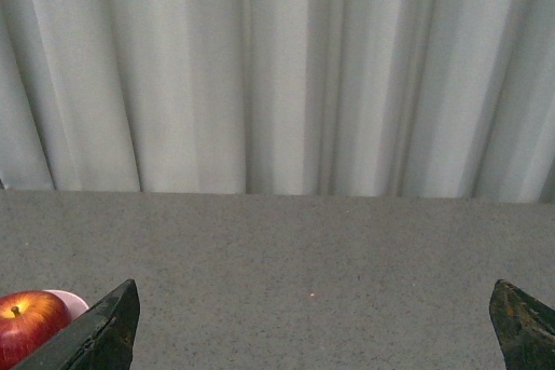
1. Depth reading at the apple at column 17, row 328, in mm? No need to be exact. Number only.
353
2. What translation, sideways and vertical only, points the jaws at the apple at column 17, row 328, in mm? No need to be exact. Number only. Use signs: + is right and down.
-219, 204
